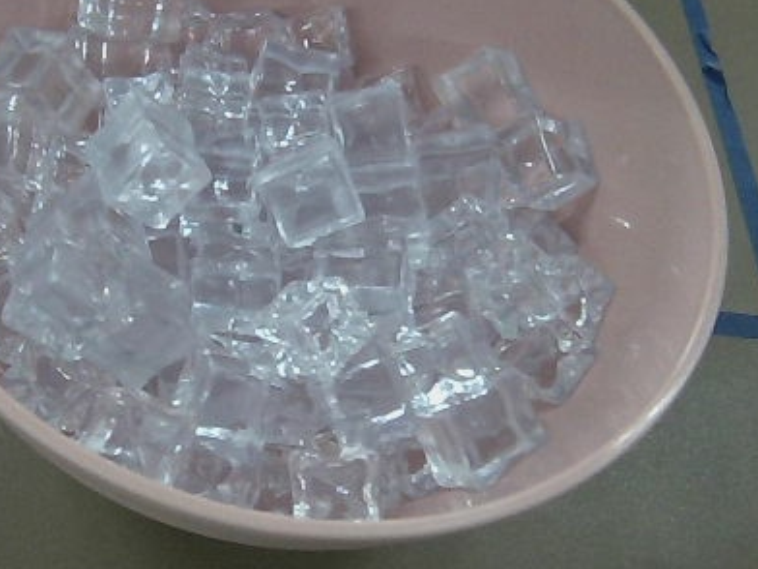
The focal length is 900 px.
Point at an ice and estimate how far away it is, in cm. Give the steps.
Position in the image: (312, 200)
Edge pixels: (270, 211), (349, 174)
Apparent size = sqrt((349 - 270)^2 + (211 - 174)^2) = 87 px
True size: about 2.4 cm
Distance = focal length * true size / apparent size = 900 * 2.4 / 87 = 24.8 cm
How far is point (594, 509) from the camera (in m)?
0.284
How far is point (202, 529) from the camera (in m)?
0.179
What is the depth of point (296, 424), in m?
0.212
